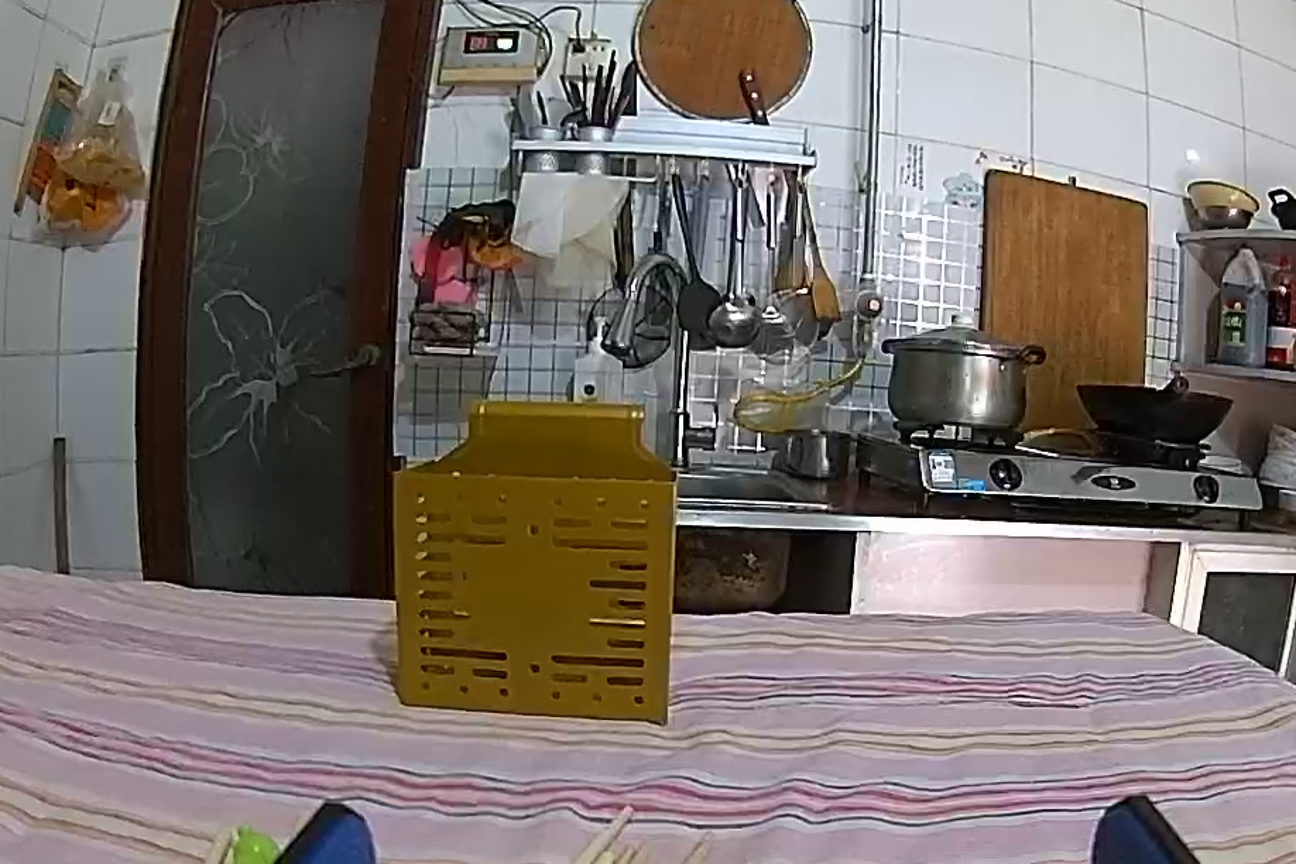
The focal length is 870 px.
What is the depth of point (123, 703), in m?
0.392
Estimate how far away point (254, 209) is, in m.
1.567
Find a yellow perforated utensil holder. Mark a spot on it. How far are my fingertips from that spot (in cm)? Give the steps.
Where the fingertips would meet: at (736, 789), depth ≈ 12.9 cm
Yellow perforated utensil holder: at (532, 542), depth ≈ 44.8 cm
Forward = object depth - fingertip depth = 44.8 - 12.9 = 31.9 cm
Right of the fingertips ≈ -10.4 cm
Down from the fingertips ≈ -4.0 cm
Straight-line distance = sqrt(forward^2 + right^2 + down^2) = sqrt(31.9^2 + (-10.4)^2 + (-4.0)^2) = 33.8 cm
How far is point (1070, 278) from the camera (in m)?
1.787
